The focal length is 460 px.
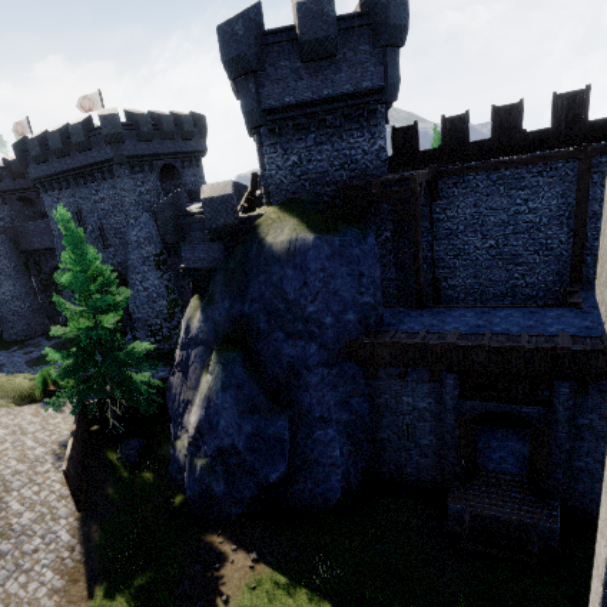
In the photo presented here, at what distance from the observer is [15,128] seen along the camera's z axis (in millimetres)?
48192

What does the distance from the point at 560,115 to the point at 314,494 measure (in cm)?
1701

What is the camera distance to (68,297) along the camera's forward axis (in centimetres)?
3809

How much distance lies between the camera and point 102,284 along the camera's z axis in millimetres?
20253

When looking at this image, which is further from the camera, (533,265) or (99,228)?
(99,228)

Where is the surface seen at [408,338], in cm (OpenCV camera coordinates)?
(349, 125, 1604)

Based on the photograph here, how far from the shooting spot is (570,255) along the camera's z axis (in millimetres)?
19561

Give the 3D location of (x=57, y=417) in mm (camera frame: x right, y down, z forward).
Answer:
(-12678, 5855, 21899)

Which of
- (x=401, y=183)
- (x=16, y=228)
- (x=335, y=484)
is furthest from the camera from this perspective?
(x=16, y=228)

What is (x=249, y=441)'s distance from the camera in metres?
16.4

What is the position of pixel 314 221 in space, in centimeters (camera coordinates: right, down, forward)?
(31, -307, 1805)

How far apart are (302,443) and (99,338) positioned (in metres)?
10.9

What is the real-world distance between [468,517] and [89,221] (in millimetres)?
33353

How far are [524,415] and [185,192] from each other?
105 ft

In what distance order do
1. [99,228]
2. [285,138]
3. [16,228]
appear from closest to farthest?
[285,138]
[99,228]
[16,228]

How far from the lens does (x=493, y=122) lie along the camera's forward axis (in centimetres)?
2016

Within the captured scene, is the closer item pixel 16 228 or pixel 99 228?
pixel 99 228

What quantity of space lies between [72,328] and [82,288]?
2.25m

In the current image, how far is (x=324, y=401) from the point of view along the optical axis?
16.7m

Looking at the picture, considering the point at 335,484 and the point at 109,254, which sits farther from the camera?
the point at 109,254

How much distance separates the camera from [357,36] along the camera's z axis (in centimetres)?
1831

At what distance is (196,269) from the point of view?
2170 centimetres

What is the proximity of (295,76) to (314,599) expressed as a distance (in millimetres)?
18113
